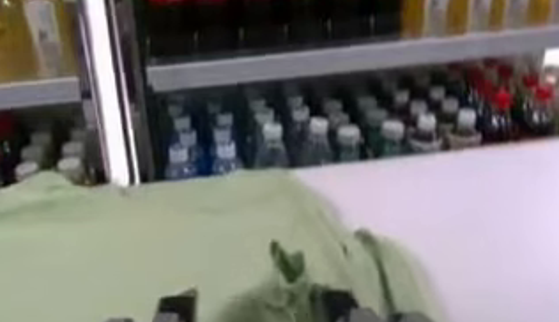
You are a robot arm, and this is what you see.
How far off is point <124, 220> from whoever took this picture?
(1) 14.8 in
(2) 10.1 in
(1) 14.8 in
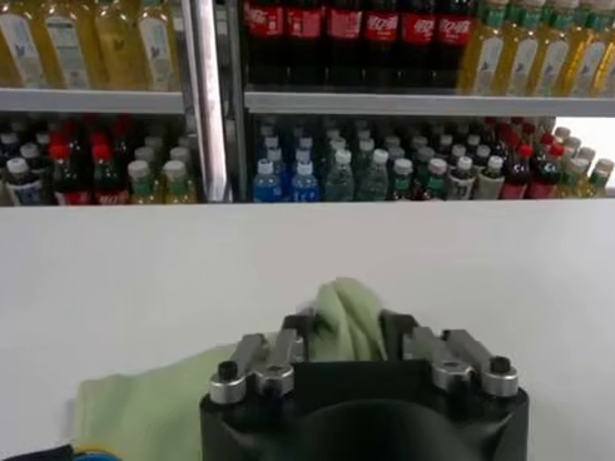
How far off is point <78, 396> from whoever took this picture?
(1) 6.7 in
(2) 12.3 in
(1) 6.7 in
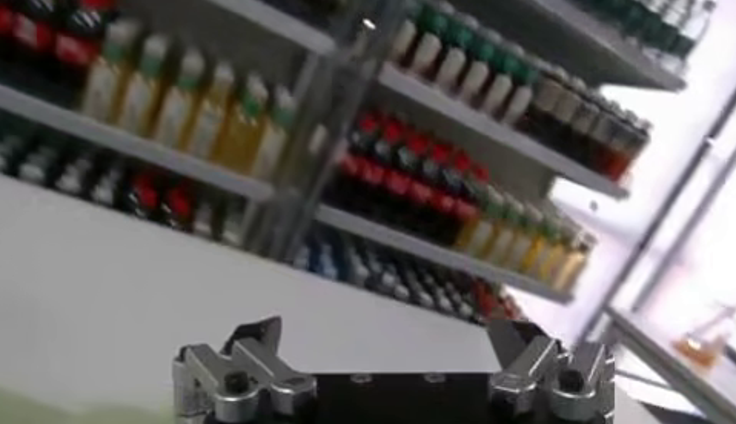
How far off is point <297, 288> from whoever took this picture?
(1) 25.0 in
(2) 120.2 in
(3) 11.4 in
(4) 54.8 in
(1) 25.0 in
